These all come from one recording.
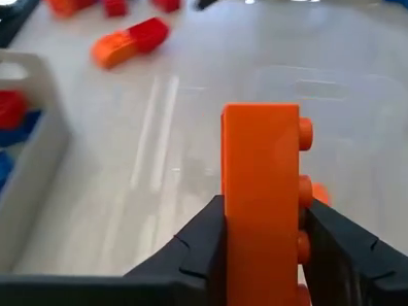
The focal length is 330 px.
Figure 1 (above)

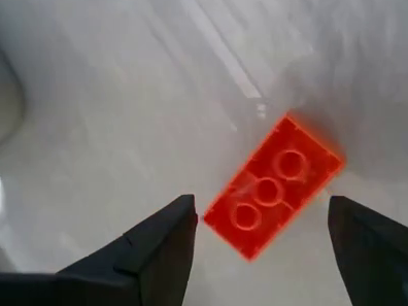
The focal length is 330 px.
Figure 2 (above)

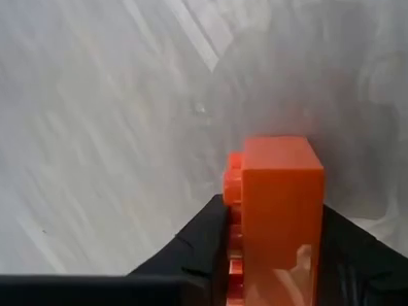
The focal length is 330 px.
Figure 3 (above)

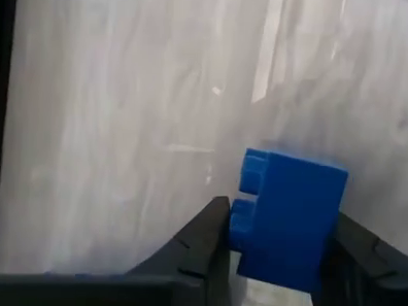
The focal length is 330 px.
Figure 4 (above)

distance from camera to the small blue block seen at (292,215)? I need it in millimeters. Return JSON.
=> {"estimate_mm": 78}
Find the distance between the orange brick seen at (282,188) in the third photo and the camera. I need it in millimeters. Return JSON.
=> {"estimate_mm": 75}
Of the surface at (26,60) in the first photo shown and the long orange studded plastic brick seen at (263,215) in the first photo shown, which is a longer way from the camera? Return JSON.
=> {"estimate": "surface at (26,60) in the first photo shown"}
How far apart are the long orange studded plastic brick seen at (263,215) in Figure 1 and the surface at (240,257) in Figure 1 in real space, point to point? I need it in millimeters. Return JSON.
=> {"estimate_mm": 13}
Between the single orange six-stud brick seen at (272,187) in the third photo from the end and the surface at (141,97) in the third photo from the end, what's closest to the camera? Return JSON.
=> {"estimate": "single orange six-stud brick seen at (272,187) in the third photo from the end"}
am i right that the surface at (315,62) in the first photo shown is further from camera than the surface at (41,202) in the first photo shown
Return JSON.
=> {"estimate": true}
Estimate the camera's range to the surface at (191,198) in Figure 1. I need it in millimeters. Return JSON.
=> {"estimate_mm": 310}
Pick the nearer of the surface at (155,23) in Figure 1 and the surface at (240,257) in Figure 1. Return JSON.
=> {"estimate": "surface at (240,257) in Figure 1"}
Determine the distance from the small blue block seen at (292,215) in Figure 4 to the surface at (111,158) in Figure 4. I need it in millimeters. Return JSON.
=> {"estimate_mm": 74}
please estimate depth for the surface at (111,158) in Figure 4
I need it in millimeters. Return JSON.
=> {"estimate_mm": 126}
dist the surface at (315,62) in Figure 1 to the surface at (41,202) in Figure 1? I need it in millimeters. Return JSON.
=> {"estimate_mm": 351}
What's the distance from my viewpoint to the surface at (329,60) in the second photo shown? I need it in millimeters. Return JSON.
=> {"estimate_mm": 142}
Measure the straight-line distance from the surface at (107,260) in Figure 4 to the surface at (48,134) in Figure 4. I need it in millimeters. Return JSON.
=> {"estimate_mm": 54}
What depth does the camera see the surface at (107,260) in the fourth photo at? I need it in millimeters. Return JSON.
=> {"estimate_mm": 131}
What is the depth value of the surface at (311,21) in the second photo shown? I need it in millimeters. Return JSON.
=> {"estimate_mm": 142}
